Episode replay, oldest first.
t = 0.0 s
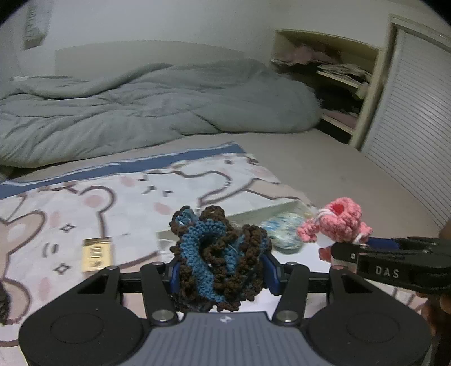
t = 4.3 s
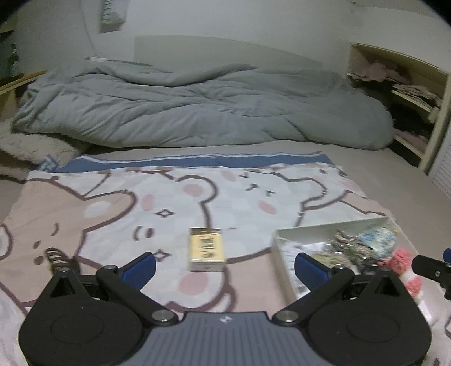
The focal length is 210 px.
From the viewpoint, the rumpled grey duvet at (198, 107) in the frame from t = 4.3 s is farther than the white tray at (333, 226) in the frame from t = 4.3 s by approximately 0.322 m.
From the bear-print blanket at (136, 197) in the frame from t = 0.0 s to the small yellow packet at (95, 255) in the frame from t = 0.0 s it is 0.189 m.
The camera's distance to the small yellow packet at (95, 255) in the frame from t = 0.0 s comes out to 0.294 m.
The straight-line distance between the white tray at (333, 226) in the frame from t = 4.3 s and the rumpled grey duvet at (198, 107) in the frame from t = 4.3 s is 0.593 m.
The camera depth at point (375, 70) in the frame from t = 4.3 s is 0.901 m.
